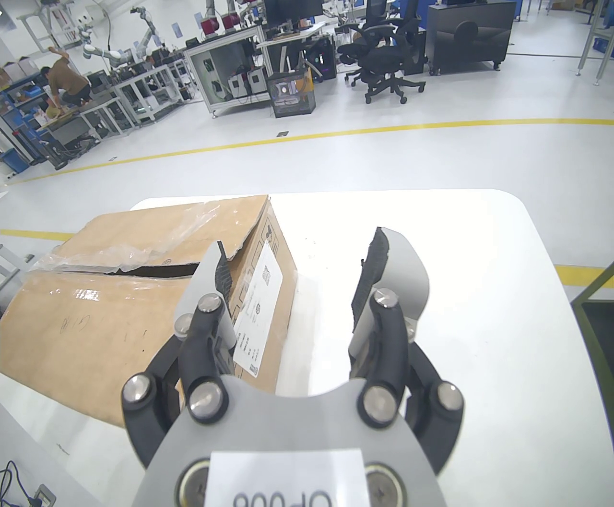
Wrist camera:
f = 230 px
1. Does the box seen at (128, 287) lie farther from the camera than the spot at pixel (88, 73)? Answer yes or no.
No
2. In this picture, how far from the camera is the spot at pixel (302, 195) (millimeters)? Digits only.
548
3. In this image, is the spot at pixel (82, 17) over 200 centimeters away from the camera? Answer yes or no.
Yes
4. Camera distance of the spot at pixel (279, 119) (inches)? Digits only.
107
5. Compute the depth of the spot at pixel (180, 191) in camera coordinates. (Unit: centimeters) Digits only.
208
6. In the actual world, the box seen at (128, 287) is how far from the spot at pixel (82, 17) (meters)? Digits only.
6.90
